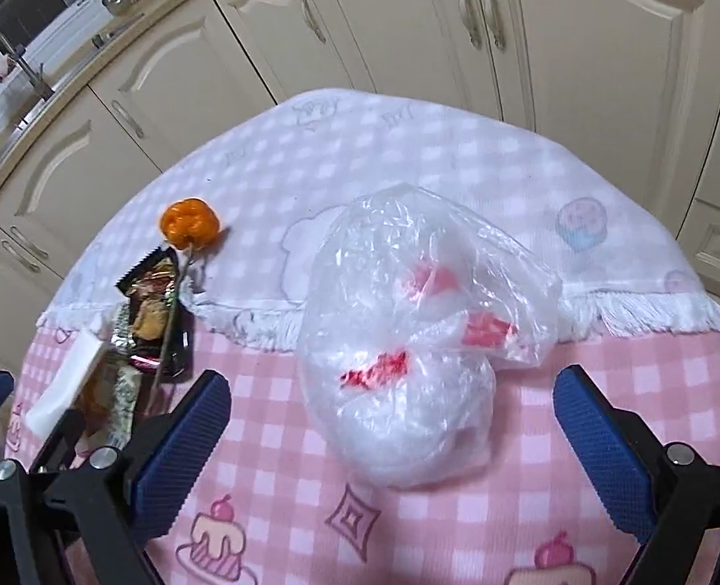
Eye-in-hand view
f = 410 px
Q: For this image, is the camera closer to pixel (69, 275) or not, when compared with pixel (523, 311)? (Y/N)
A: N
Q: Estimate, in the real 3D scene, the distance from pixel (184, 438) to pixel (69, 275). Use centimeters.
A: 37.8 cm
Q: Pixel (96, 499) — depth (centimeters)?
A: 6.0 cm
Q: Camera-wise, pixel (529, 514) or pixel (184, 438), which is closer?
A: pixel (184, 438)
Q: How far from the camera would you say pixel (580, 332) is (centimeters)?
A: 15.3 cm
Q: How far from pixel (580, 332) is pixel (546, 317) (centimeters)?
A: 3.1 cm
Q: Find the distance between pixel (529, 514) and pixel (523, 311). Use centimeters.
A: 8.0 cm
